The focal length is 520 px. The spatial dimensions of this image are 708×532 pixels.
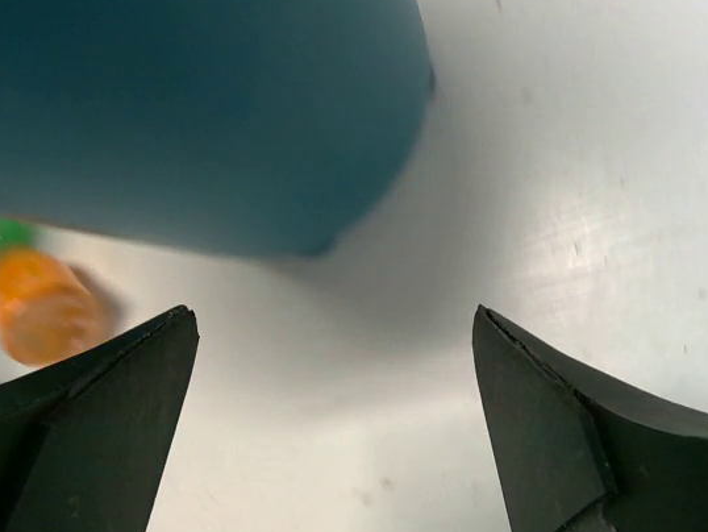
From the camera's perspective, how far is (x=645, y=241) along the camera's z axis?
26.0 centimetres

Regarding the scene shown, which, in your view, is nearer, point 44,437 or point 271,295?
point 44,437

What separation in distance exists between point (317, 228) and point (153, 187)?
4.82 inches

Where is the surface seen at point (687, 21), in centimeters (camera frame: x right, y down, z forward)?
(17.7, -13.0, 26.9)

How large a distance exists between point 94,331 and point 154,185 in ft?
0.805

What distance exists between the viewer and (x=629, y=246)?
0.859 feet

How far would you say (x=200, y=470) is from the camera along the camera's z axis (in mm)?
344

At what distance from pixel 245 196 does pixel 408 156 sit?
0.429ft

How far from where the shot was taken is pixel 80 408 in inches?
3.47

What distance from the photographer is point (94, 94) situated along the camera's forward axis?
0.135 m

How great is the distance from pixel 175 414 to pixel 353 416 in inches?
7.27

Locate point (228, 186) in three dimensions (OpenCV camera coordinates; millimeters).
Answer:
(-50, -32, 206)

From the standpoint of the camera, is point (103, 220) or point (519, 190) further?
point (519, 190)

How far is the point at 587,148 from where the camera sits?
279 millimetres

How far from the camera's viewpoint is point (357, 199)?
0.967ft

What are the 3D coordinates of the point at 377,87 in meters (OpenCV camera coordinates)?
(0.011, -0.082, 0.237)

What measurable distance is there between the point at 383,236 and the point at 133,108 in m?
0.193

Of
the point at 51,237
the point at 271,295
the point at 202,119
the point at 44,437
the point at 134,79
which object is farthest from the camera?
the point at 51,237

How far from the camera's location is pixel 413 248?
310 millimetres

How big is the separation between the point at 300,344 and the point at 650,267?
8.00 inches

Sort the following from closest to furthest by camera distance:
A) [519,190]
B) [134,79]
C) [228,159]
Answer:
[134,79]
[228,159]
[519,190]

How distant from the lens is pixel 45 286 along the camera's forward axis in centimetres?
35.5

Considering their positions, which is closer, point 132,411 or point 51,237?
point 132,411
